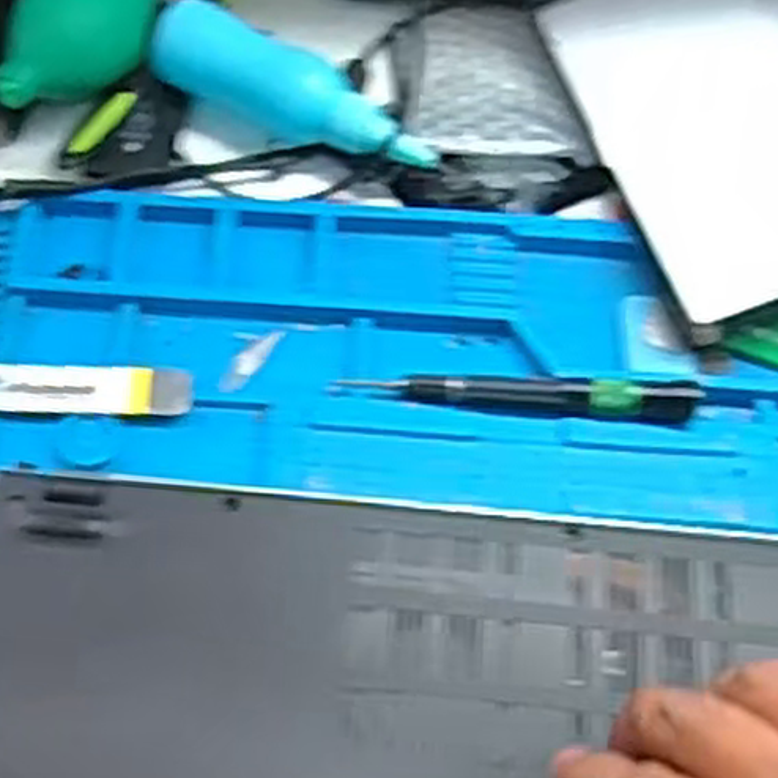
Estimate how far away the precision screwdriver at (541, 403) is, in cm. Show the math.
Edge pixels: (337, 384), (697, 407)
True size across the line of sight ≈ 13.4 cm
Size in the image = sqrt((697 - 337)^2 + (407 - 384)^2) = 361 px
Focal length ≈ 1180 px
Depth = focal length * true size / size in the image = 1180 * 13.4 / 361 = 43.8 cm
